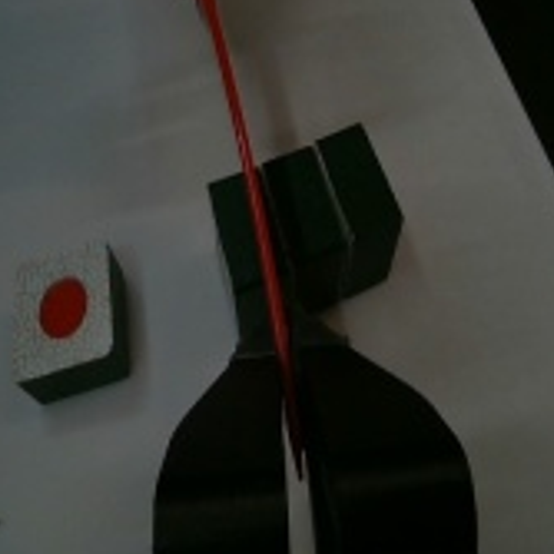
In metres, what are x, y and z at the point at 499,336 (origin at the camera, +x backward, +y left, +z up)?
(-0.203, -0.088, -0.018)

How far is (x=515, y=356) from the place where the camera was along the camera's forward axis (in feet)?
0.656

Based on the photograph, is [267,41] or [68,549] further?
[267,41]

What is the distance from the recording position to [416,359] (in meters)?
0.201

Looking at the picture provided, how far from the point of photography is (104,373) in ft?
0.641

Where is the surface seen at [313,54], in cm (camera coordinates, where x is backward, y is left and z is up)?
(-26.6, -1.9, 8.8)

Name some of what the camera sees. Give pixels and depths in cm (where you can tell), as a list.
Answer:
- knife (237, 121)
- dark green sushi roll (313, 213): 18.0 cm

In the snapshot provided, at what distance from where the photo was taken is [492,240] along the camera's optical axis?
220mm

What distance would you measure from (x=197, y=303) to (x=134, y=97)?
9.9 cm

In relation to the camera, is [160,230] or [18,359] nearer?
[18,359]

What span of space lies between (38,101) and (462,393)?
0.231 m

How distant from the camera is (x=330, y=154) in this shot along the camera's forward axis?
19.0cm

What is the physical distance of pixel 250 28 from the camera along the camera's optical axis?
27.5 cm

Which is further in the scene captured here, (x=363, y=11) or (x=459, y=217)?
(x=363, y=11)

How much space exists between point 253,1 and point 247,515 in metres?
0.253

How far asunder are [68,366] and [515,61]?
238 mm

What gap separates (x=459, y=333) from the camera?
0.670 feet

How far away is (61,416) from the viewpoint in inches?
7.90
